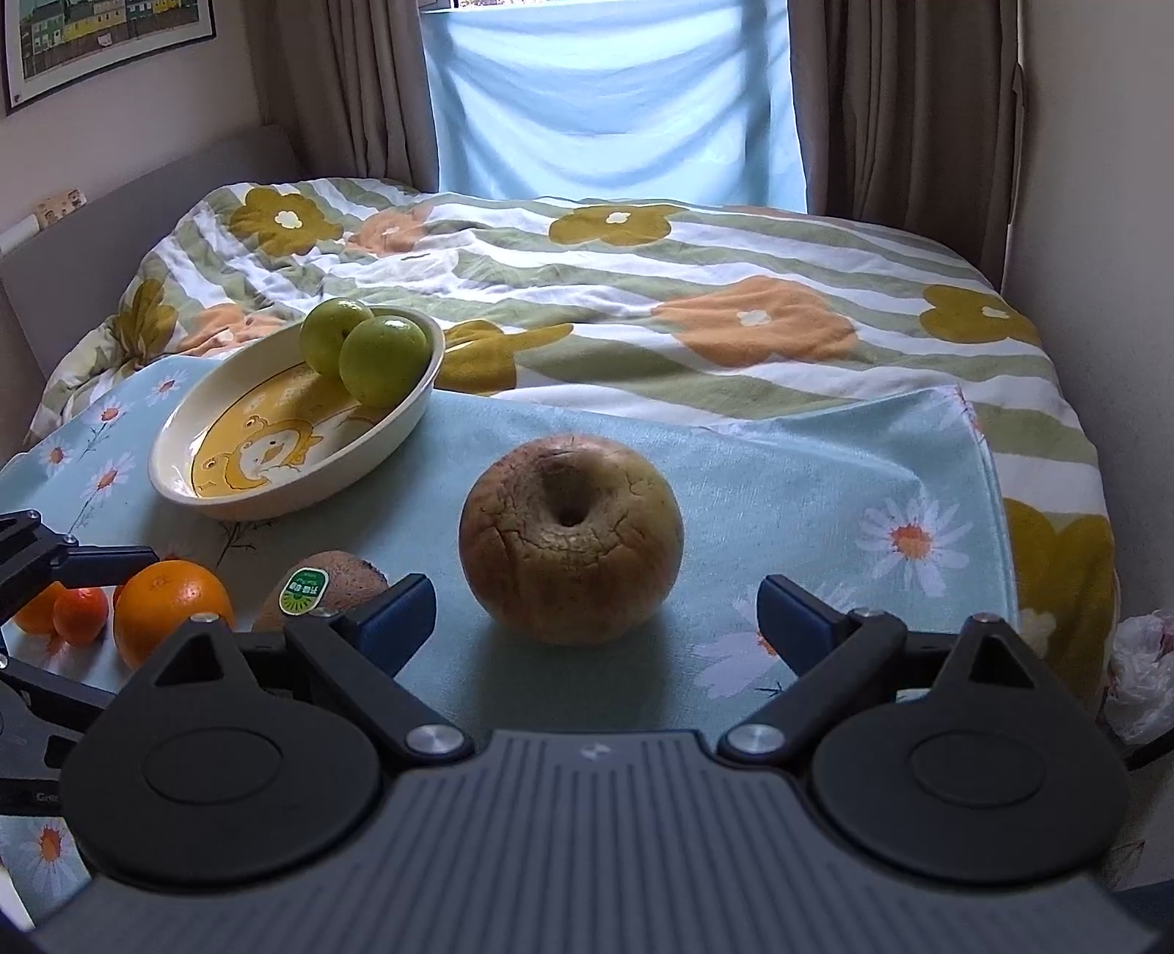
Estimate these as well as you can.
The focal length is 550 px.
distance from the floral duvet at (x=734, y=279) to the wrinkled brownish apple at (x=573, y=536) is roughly 30.0 inches
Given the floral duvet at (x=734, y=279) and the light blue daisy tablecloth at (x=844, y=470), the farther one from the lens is the floral duvet.
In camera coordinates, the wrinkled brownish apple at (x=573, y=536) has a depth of 6.2 inches.
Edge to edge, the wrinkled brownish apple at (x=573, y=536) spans 2.8 inches.
